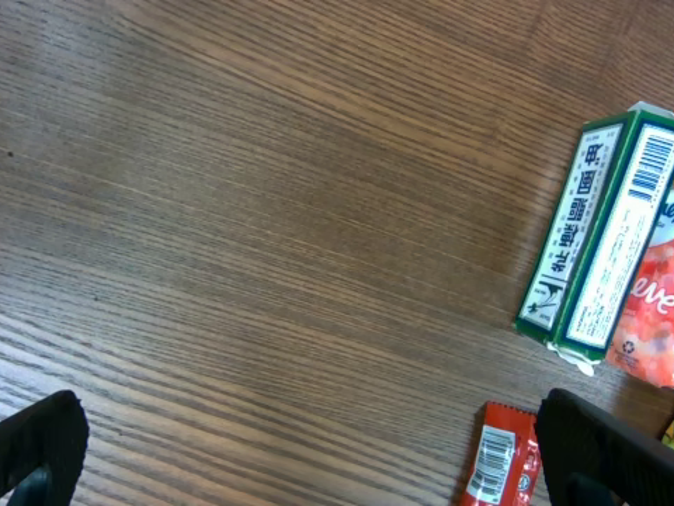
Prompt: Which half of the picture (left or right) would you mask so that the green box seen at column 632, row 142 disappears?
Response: right

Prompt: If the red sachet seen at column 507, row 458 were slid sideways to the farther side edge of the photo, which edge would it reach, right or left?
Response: left

